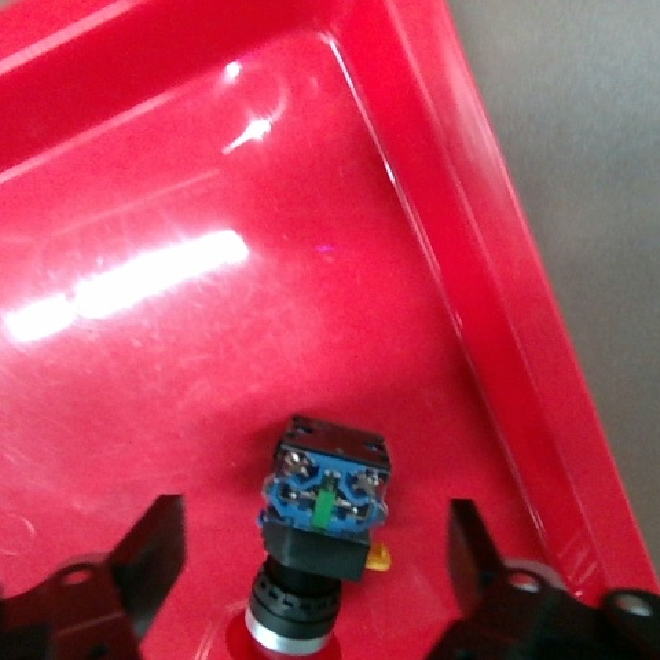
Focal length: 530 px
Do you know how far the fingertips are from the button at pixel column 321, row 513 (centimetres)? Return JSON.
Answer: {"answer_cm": 1.7}
